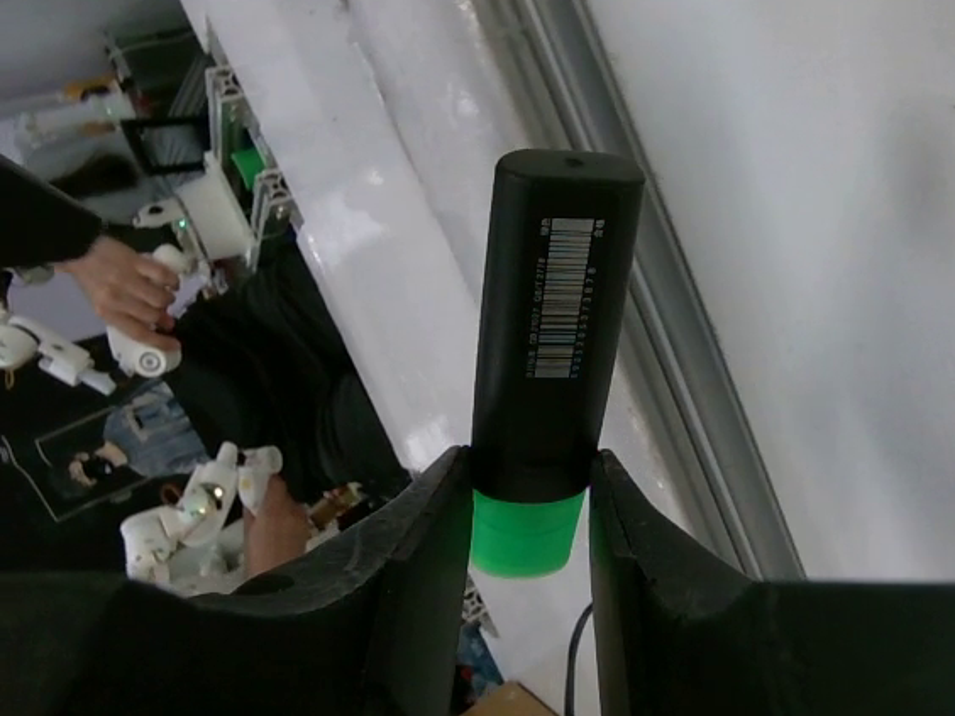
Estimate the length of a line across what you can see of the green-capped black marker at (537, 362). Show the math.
Physical span ≈ 2.4 cm
Edge pixels: (479, 353), (611, 374)
Span in pixels = √((611 - 479)² + (374 - 353)²) = 134 px
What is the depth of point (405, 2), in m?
0.33
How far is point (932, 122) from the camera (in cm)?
15.7
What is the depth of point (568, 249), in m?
0.10
